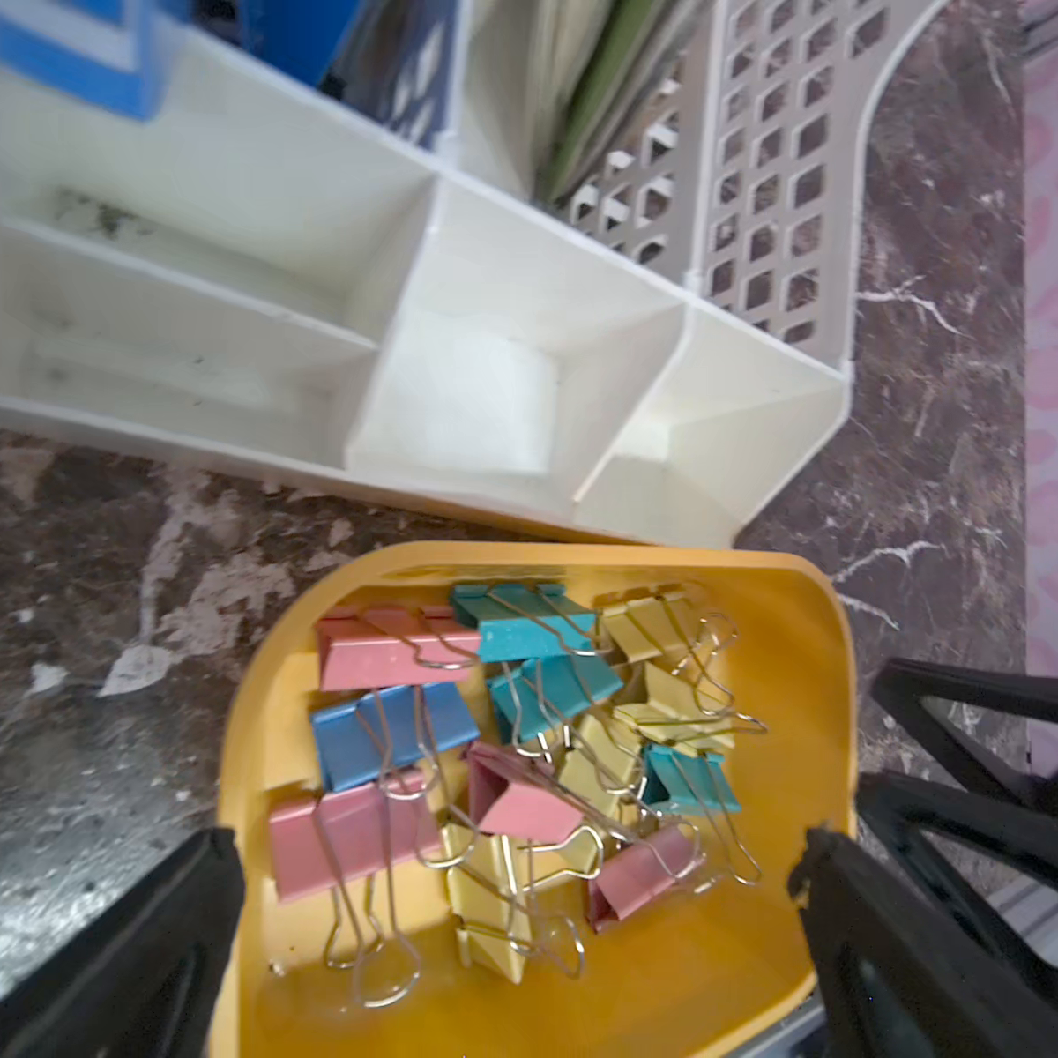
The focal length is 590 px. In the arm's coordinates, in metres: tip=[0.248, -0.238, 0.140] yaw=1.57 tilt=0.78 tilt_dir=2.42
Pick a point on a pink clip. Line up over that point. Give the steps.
Pink clip: at (382, 644)
Where the gripper would land: (324, 723)
Offset right in the picture ≈ 0.013 m
Offset up in the picture ≈ 0.024 m
Picture right, in the arm's axes = (cos(yaw), sin(yaw)) = (cos(1.57), sin(1.57)) = (0.001, 1.000)
Picture up, in the arm's axes = (-sin(yaw), cos(yaw)) = (-1.000, 0.001)
Move = offset right × picture right + offset up × picture up = 0.013 × (0.001, 1.000) + 0.024 × (-1.000, 0.001) = (-0.024, 0.013) m
Target = tip + move = (0.248, -0.238) + (-0.024, 0.013) = (0.224, -0.225) m
Distance to move = √((-0.024)² + 0.013²) = 0.027 m
Already lined up (within 0.02 m)? 0.027 ≥ 0.02, so no
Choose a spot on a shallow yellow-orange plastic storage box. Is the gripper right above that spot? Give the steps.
Shallow yellow-orange plastic storage box: at (699, 972)
Where the gripper would land: (324, 723)
Offset right in the picture ≈ 0.141 m
Offset up in the picture ≈ -0.103 m
Picture right, in the arm's axes = (cos(yaw), sin(yaw)) = (cos(1.57), sin(1.57)) = (0.001, 1.000)
Picture up, in the arm's axes = (-sin(yaw), cos(yaw)) = (-1.000, 0.001)
Move = offset right × picture right + offset up × picture up = 0.141 × (0.001, 1.000) + (-0.103) × (-1.000, 0.001) = (0.103, 0.141) m
Target = tip + move = (0.248, -0.238) + (0.103, 0.141) = (0.351, -0.097) m
Distance to move = √(0.103² + 0.141²) = 0.175 m
Lined up (within 0.02 m)? 0.175 ≥ 0.02, so no
